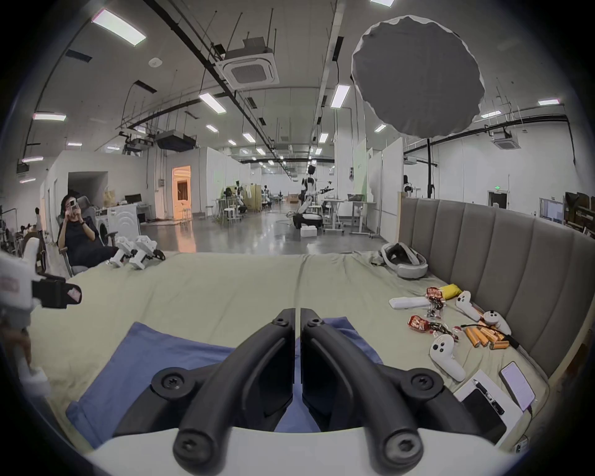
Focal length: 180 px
Query: distance from camera to the surface at (281, 198)? Answer in m. Reply in plain English.
Result: The camera is separated from the surface at (281, 198) by 6.94 m.
Query: the depth at the surface at (191, 229)? Answer in m. Reply in plain English.
Result: In camera coordinates, the surface at (191, 229) has a depth of 4.53 m.
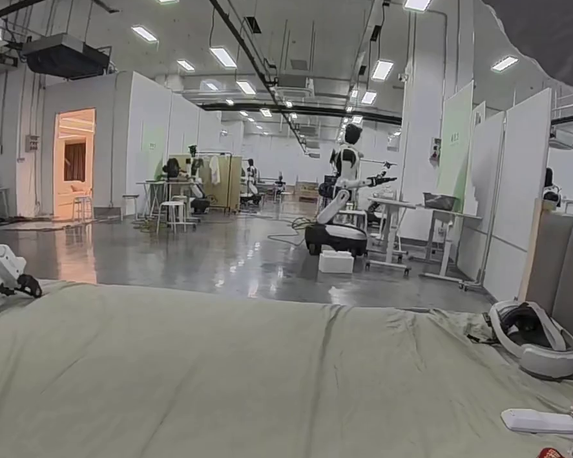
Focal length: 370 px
Query: distance from camera to the surface at (80, 41)? Answer in m. Reply in plain English.
Result: The camera is separated from the surface at (80, 41) by 5.73 m.
Query: the depth at the surface at (561, 72)? Answer in m. Reply in plain English.
Result: In camera coordinates, the surface at (561, 72) has a depth of 0.91 m.
